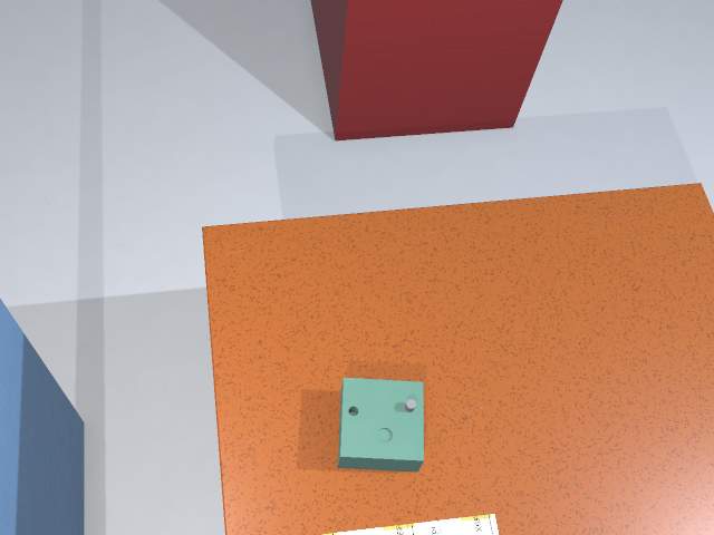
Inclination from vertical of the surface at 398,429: 89°
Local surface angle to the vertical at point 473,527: 90°
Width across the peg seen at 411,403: 1.2 cm
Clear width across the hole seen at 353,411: 1.2 cm
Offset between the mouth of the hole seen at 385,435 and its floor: 0.3 cm
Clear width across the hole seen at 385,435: 1.7 cm
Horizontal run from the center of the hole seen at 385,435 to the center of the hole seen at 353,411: 4.7 cm
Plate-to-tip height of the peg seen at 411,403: 1.4 cm
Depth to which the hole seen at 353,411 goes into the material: 2.1 cm
